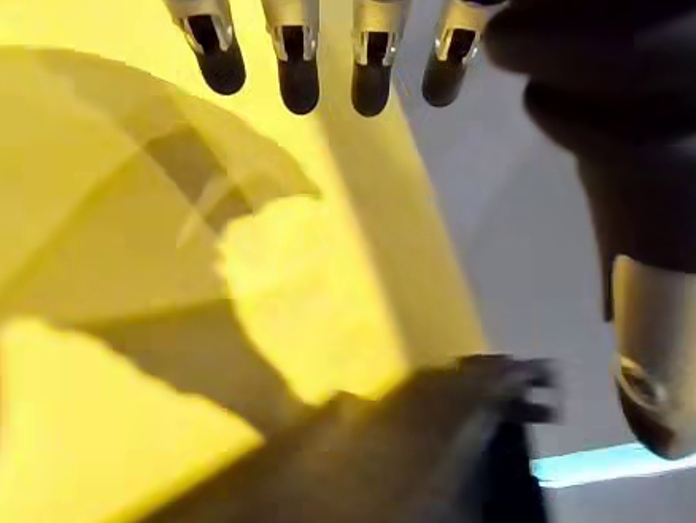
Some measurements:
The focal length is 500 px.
Give me the depth of the point at (359, 458). Answer: Around 111mm.
distance camera the point at (56, 99) Answer: Around 99mm.
What distance is there between the point at (110, 472) and the point at (359, 458)? Answer: Around 50mm.
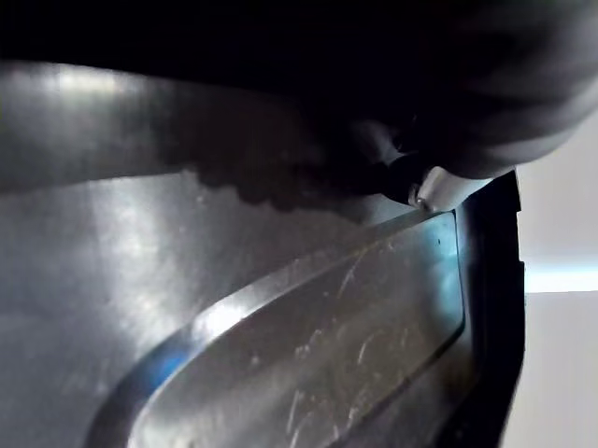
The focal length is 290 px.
Give me the depth of the point at (377, 403). Answer: Around 115mm.
distance camera the point at (10, 244) Answer: Around 47mm.
What distance is there between the point at (377, 403) and the point at (10, 244)? Answer: Around 120mm.
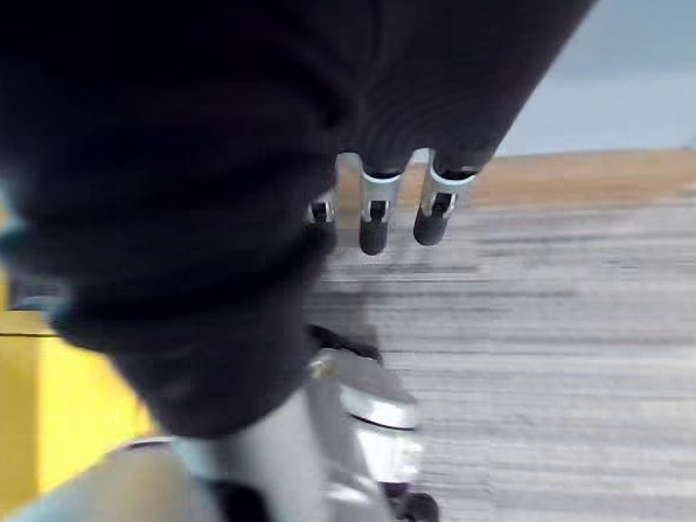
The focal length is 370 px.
Give me the depth of the point at (495, 489). Answer: Around 565mm.
distance camera the point at (665, 402) Answer: Around 566mm.
What distance is there between the point at (250, 383) and the point at (656, 389)? Answer: Around 701mm.
